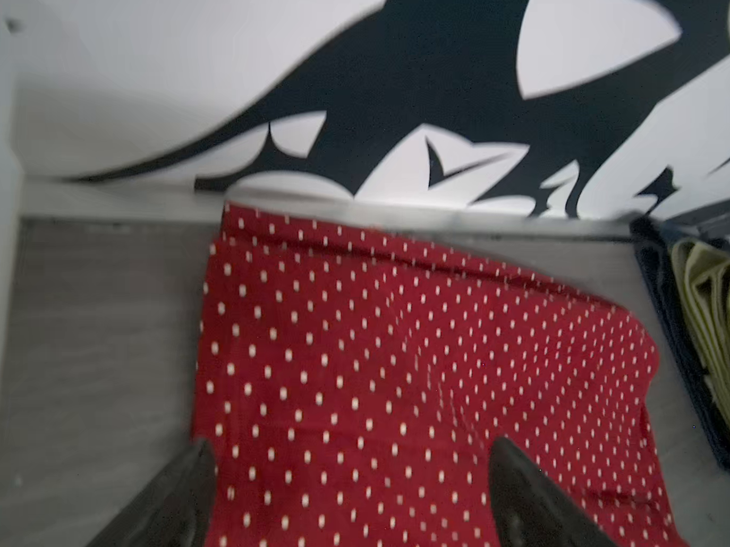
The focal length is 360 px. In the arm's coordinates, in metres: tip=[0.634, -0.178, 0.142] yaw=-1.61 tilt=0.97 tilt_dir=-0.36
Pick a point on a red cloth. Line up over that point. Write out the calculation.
Red cloth: at (384, 349)
Going straight down, the gripper lands at: (255, 451)
Gap right in the image ≈ 0.072 m
Gap up in the image ≈ 0.051 m
Image right, in the arm's axes = (cos(yaw), sin(yaw)) = (cos(-1.61), sin(-1.61)) = (-0.039, -0.999)
Image up, in the arm's axes = (-sin(yaw), cos(yaw)) = (0.999, -0.039)
Move = gap right × image right + gap up × image up = 0.072 × (-0.039, -0.999) + 0.051 × (0.999, -0.039) = (0.048, -0.074) m
Goal = tip + move = (0.634, -0.178) + (0.048, -0.074) = (0.682, -0.252) m
Length of the move = √(0.048² + (-0.074)²) = 0.088 m
Lined up before the move (within 0.02 m)? 0.088 ≥ 0.02, so no
